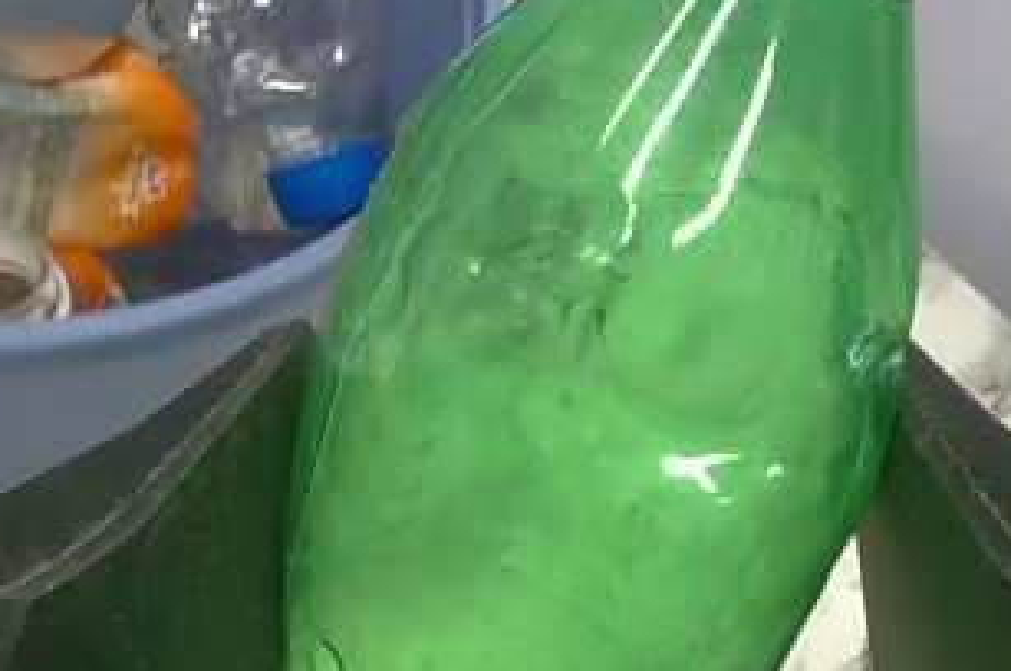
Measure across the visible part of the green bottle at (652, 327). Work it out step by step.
Physical span: about 5.1 cm
Endpoints: (353, 251), (895, 390)
Span in the image = sqrt((895 - 353)^2 + (390 - 251)^2) = 560 px
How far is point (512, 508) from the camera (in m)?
0.109
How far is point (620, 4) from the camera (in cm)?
11.0
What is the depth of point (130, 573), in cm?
8.9
